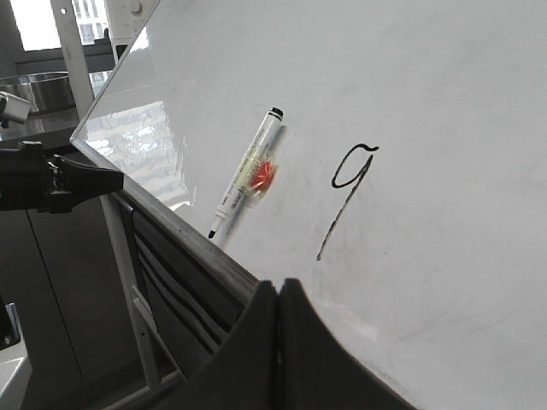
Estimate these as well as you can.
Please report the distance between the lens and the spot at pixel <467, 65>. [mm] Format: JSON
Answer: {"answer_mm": 308}
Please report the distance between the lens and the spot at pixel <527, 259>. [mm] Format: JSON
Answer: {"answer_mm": 226}
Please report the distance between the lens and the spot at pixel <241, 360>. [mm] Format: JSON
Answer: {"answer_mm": 74}
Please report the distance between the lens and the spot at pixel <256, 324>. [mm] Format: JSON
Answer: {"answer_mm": 87}
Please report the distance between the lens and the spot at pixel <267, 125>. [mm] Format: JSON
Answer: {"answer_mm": 403}
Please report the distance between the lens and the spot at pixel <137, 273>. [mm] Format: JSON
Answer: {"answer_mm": 1046}
